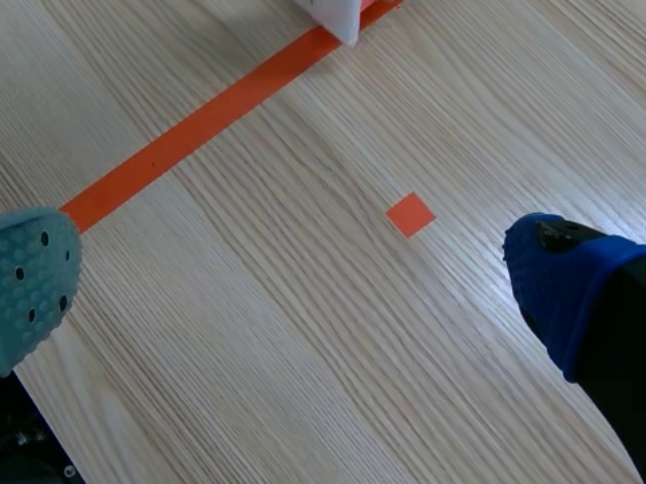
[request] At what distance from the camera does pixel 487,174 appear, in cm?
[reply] ~28.8 centimetres
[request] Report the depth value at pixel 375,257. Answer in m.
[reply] ~0.279 metres
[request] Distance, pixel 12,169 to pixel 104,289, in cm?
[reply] ~9.1 centimetres
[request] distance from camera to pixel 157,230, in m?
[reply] ~0.285 metres
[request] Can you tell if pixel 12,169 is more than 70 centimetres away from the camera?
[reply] No
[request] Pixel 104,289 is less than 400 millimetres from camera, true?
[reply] Yes
